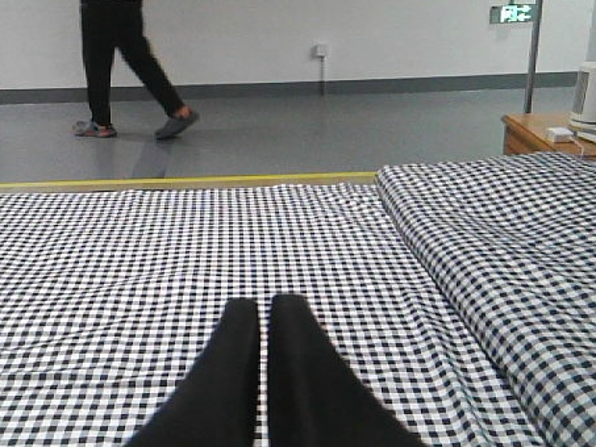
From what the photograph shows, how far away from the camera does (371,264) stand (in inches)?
46.44

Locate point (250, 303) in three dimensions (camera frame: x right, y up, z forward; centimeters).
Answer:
(-0.8, -1.3, 11.1)

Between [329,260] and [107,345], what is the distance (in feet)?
1.42

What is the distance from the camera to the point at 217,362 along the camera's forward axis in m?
0.09

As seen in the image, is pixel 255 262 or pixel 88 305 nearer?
pixel 88 305

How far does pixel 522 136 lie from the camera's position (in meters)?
2.03

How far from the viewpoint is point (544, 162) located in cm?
144.7

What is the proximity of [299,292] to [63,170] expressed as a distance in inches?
99.51

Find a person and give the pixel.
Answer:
(128, 9)

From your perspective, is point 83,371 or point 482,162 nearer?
point 83,371

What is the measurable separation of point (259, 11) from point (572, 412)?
13.681ft

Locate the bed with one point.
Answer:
[123, 272]

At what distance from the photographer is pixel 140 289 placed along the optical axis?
1.10 metres

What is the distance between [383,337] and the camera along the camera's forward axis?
0.97m

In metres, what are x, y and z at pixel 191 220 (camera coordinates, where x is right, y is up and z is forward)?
(-0.227, 0.006, 1.374)

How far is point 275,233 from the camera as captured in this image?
1305 mm

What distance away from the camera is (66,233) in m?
1.32

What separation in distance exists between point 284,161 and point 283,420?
3.26 m

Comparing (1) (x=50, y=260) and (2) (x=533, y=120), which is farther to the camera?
(2) (x=533, y=120)
